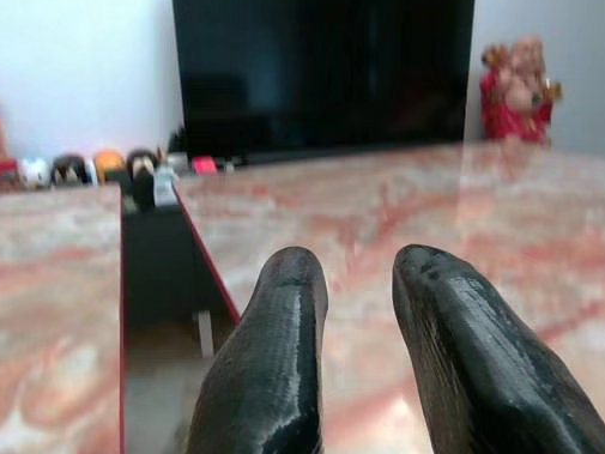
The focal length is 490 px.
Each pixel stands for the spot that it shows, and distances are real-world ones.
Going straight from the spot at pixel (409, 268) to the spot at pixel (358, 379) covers 289 millimeters.
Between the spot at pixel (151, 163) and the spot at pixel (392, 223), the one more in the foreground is the spot at pixel (392, 223).
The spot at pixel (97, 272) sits 558 millimeters from the camera.
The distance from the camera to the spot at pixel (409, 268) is 88 millimeters.
